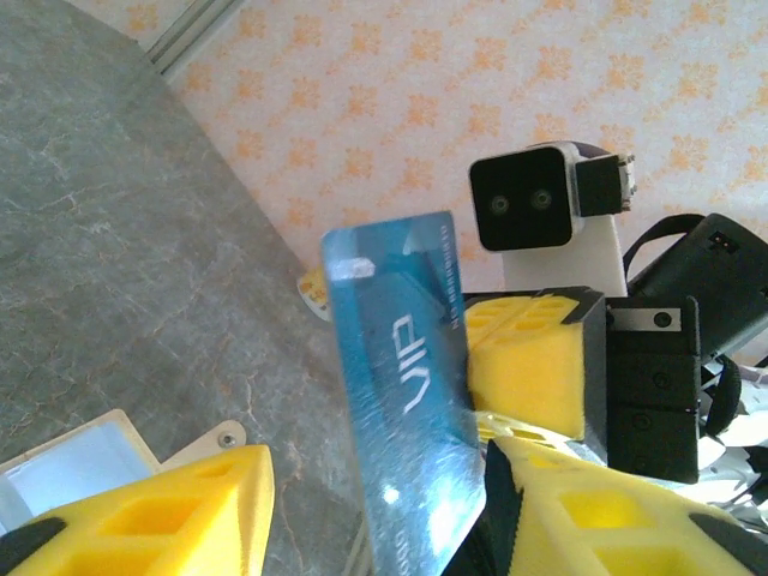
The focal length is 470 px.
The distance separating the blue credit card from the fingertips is 4 cm.
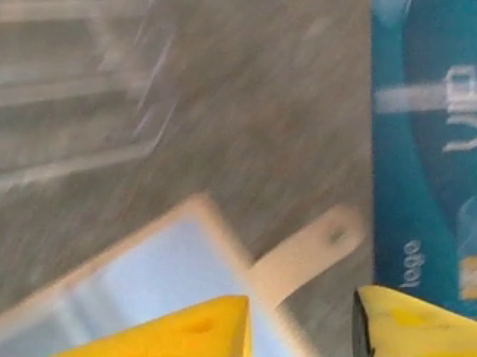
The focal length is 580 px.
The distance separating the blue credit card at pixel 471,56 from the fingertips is 8 cm.
